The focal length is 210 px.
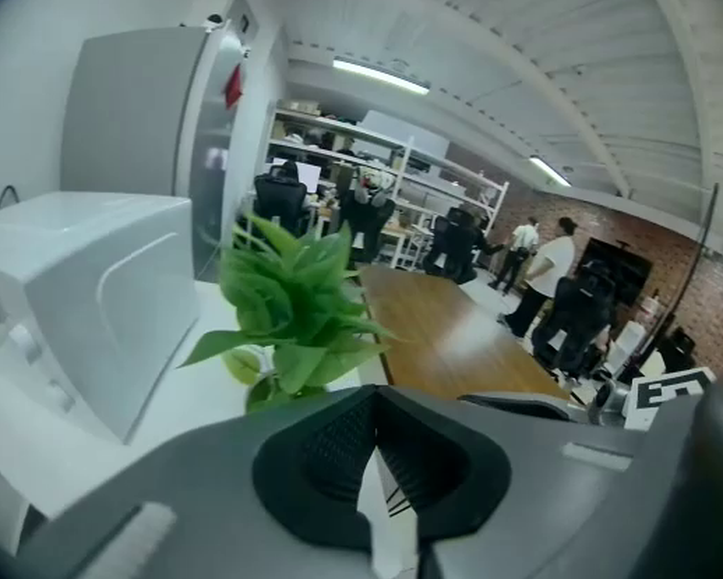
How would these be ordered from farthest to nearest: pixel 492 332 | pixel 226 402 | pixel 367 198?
pixel 367 198
pixel 492 332
pixel 226 402

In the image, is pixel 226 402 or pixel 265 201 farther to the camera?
pixel 265 201

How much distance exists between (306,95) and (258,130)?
135.2cm

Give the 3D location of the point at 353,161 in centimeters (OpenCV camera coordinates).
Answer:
(-11.7, -165.0, 245.7)

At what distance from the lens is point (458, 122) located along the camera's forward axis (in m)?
2.768

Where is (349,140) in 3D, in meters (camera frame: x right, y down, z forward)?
(-0.199, -2.153, 2.662)

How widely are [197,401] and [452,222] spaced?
2241mm

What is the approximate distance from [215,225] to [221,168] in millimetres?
251

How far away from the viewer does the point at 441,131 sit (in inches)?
114.09

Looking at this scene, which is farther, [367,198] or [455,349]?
[367,198]

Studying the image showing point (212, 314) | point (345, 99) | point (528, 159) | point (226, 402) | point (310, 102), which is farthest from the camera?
point (528, 159)

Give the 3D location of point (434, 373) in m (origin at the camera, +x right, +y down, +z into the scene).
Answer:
(0.173, 0.202, 0.467)

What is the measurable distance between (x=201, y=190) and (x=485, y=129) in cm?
412.2

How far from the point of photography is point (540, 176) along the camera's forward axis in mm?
3421

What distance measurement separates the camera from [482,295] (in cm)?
311.5

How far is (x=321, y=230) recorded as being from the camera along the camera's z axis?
86.18 inches

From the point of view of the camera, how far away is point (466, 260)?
2044mm

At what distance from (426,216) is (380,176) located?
1.698 meters

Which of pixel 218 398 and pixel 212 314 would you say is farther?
pixel 212 314

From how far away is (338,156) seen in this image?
244.1cm

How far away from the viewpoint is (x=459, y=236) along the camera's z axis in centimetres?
193.9

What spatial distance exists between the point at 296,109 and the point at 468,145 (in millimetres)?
2914

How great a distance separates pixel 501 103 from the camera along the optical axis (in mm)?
2035
